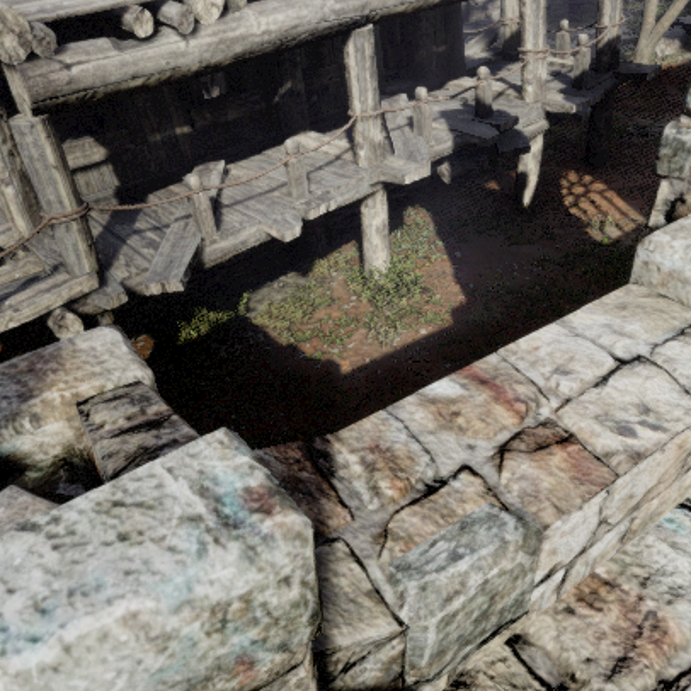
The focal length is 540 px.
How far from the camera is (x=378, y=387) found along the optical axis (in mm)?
7436

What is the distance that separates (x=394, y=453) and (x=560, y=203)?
1059cm

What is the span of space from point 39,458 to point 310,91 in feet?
32.0

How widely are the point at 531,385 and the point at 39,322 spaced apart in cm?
1000

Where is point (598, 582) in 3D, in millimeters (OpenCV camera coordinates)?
(1262, 1221, 2924)

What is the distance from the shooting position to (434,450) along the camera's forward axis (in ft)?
7.94

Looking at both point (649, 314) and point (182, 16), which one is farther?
point (182, 16)

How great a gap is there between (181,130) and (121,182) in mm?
1277

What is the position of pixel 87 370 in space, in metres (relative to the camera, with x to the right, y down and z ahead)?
(-0.81, 0.08, 1.60)

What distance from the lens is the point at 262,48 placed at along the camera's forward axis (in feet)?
21.9

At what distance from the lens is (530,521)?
2.26 meters

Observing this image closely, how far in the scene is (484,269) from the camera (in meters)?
9.85

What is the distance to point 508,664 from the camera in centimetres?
259

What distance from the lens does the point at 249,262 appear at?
10.1m

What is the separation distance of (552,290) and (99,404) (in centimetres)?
853

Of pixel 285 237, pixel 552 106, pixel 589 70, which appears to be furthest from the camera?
pixel 589 70

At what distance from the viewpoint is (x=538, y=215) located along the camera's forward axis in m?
11.4

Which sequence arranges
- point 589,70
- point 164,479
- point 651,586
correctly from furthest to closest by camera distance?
point 589,70 > point 651,586 > point 164,479

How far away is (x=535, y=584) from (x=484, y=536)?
0.59m

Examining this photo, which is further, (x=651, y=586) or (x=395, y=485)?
(x=651, y=586)

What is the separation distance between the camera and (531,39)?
1028cm

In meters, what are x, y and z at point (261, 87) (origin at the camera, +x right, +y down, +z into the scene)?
(-1.43, -4.19, 9.03)

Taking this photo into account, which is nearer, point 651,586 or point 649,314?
point 651,586
